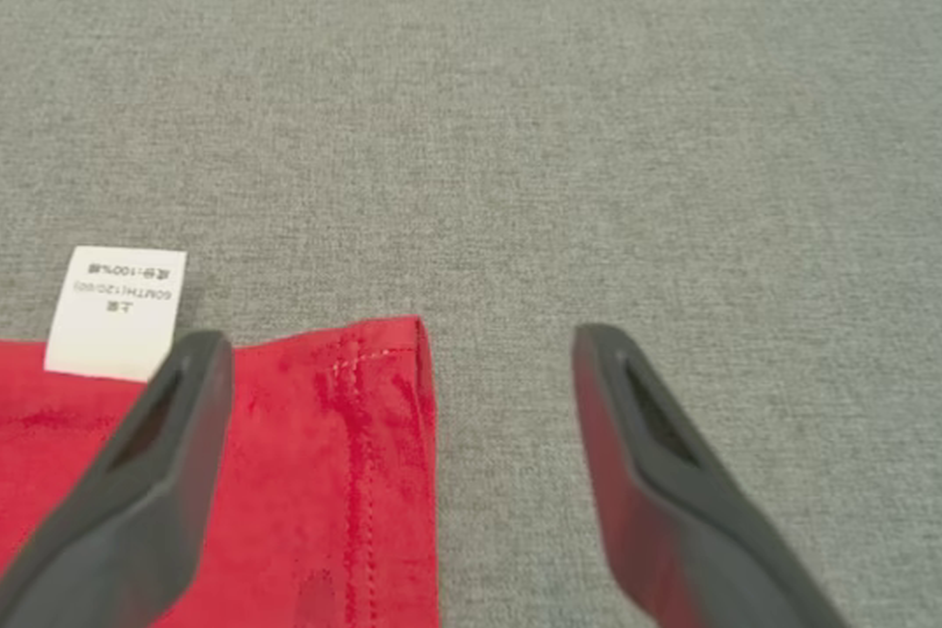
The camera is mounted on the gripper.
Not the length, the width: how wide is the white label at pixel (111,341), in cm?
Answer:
Approximately 2.7 centimeters
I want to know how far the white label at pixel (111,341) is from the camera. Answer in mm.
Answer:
Approximately 189 millimeters
